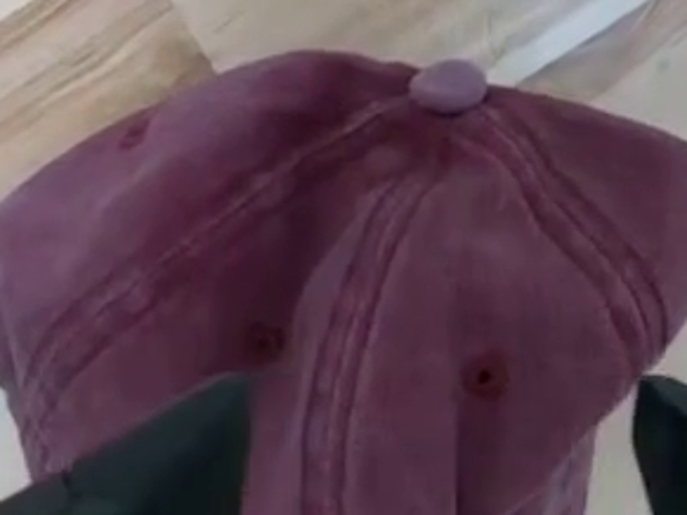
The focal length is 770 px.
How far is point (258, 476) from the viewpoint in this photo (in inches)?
6.30

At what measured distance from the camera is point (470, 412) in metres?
0.148

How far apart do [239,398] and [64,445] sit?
0.300 ft

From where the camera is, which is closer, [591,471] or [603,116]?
[603,116]

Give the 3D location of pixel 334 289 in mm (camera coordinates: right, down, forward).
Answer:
(-2, 7, 163)

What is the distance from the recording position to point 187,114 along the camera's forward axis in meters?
0.175

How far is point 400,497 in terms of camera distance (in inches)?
5.90

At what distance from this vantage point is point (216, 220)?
0.167 m

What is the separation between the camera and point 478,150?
0.158m

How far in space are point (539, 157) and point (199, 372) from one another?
0.278 feet

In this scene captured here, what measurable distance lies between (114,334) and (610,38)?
15.5 centimetres

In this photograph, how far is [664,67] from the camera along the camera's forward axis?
0.215 meters

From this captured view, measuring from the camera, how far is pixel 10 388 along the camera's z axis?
18.3cm

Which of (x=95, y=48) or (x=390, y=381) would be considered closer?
(x=390, y=381)

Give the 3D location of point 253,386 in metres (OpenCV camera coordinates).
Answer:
(-0.020, 0.028, 0.168)

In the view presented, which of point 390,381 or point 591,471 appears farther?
point 591,471

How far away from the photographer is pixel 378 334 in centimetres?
15.0

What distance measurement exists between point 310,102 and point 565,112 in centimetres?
5.6

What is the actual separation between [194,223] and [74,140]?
2.52 inches

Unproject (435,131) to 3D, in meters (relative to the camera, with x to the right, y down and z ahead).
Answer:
(0.020, -0.027, 0.165)

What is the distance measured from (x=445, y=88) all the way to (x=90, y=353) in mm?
95
